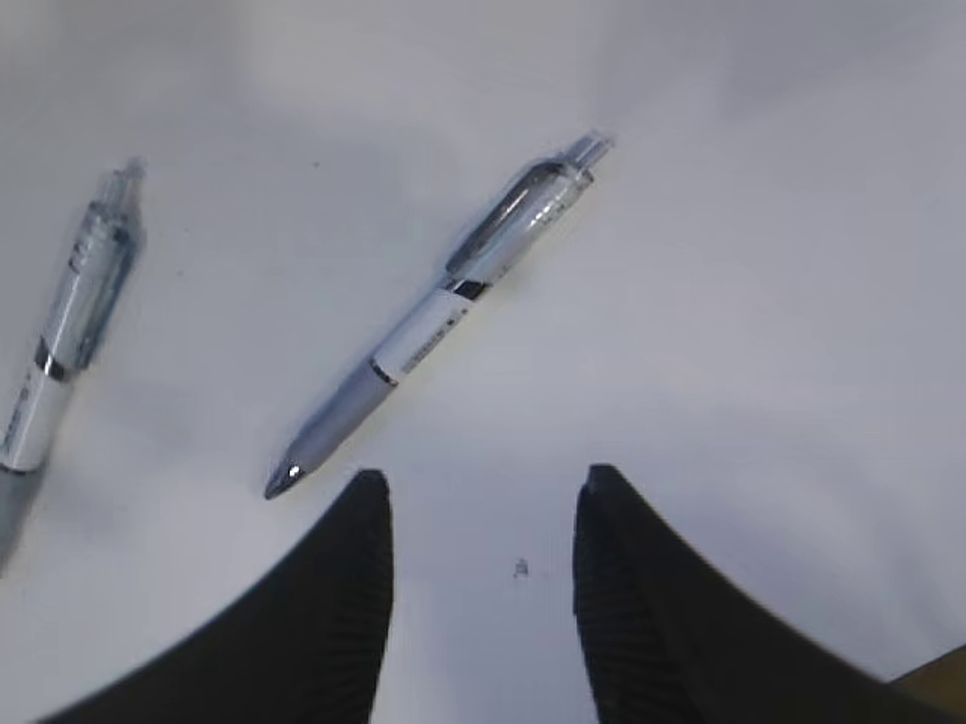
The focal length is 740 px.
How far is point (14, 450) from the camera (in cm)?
22.4
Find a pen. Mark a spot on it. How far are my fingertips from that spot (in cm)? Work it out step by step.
Where the fingertips would meet: pixel (479, 487), depth ~ 12.1 cm
Pen: pixel (554, 181), depth ~ 21.2 cm
Ahead = object depth - fingertip depth = 21.2 - 12.1 = 9.1 cm
Right of the fingertips ~ 2.1 cm
Down from the fingertips ~ -6.9 cm
Total distance = sqrt(ahead**2 + right**2 + down**2) = sqrt(9.1**2 + 2.1**2 + (-6.9)**2) = 11.6 cm
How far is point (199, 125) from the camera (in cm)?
21.6
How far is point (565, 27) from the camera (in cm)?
21.1
